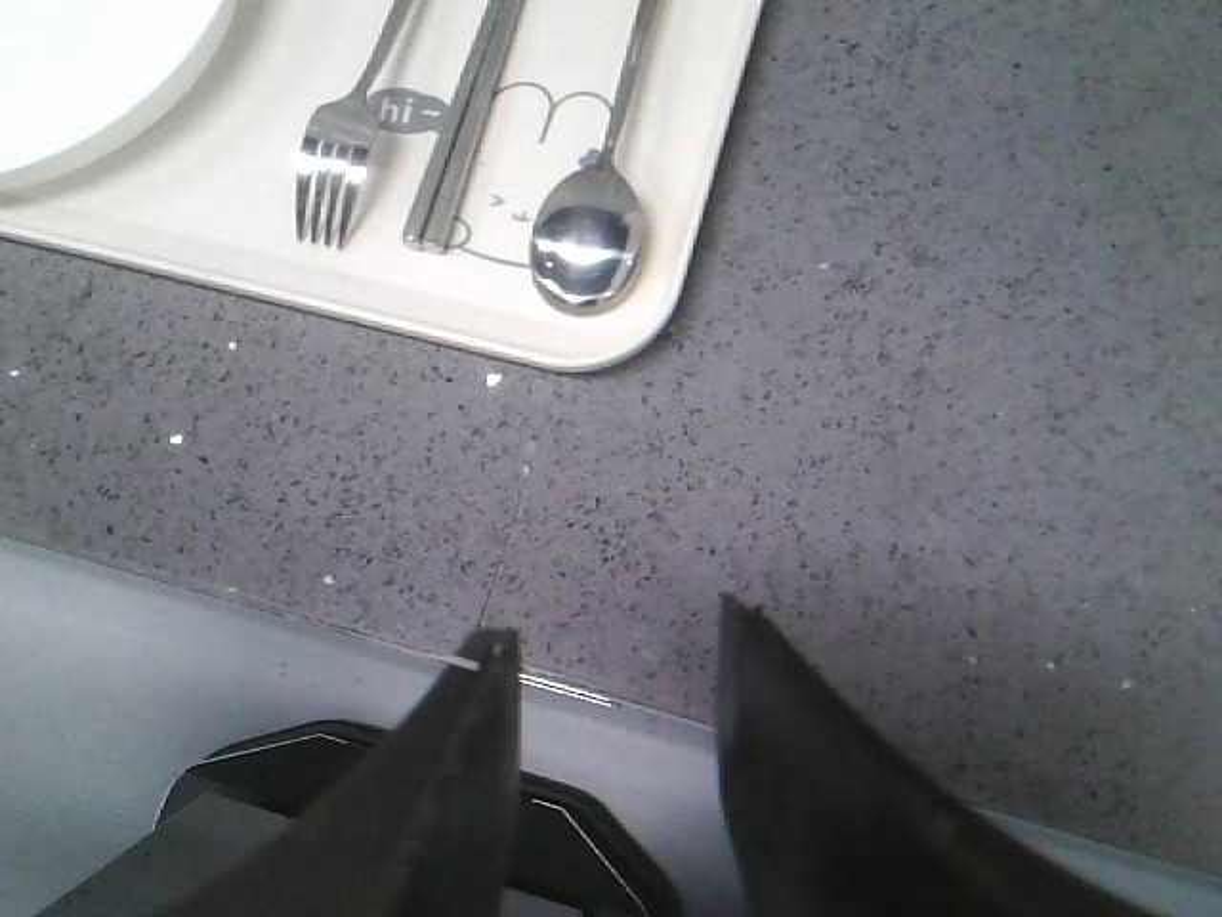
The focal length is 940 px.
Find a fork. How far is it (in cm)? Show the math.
Pixel: (333, 161)
Endpoints: (315, 110), (376, 126)
Size in the image = √((376 − 315)² + (126 − 110)²) = 63 px
True size ≈ 2.1 cm
Distance from the camera = focal length × true size ÷ size in the image = 940 × 2.1 ÷ 63 = 31.3 cm
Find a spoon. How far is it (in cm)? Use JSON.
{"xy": [587, 237], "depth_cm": 30.3}
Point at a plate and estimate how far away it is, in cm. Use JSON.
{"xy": [90, 67], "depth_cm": 34.8}
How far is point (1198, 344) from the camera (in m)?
0.288
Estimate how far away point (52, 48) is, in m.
0.352
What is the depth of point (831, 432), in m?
0.288
